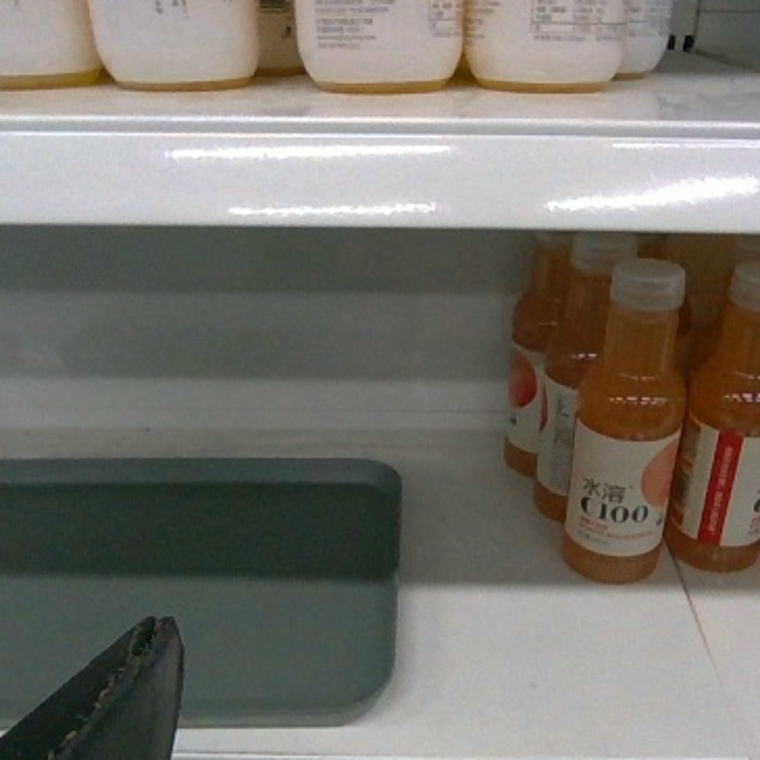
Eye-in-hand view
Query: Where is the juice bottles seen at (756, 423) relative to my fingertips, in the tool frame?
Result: right by 6.7 inches / down by 6.3 inches / forward by 14.0 inches
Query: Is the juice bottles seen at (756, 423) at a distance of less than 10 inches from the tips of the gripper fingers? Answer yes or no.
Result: no
